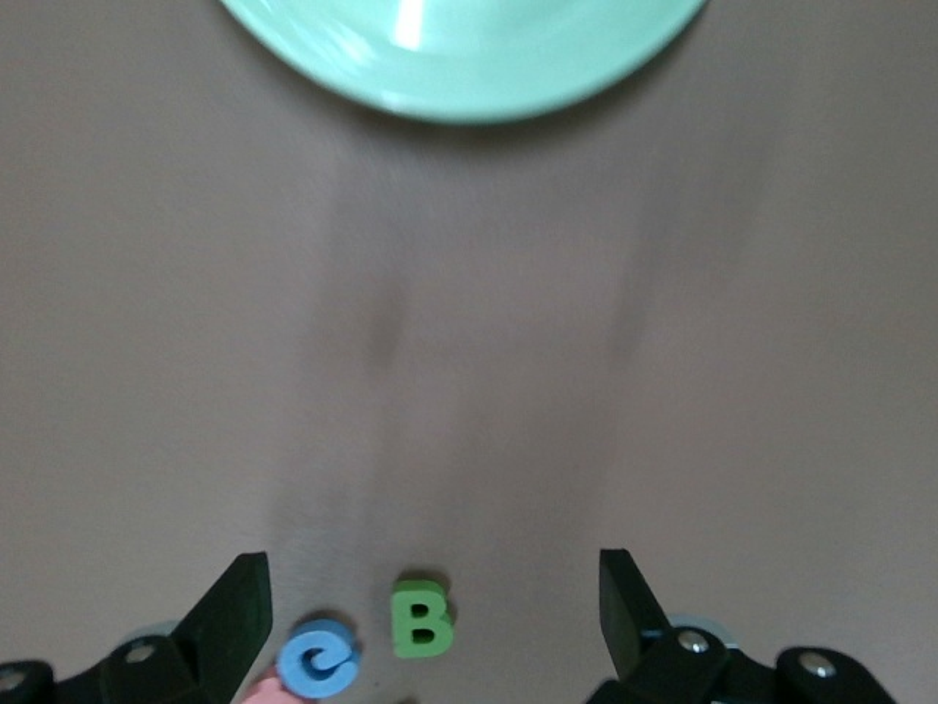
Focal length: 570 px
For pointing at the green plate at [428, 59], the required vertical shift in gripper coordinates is up.
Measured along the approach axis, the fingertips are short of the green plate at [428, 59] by 0.052 m.
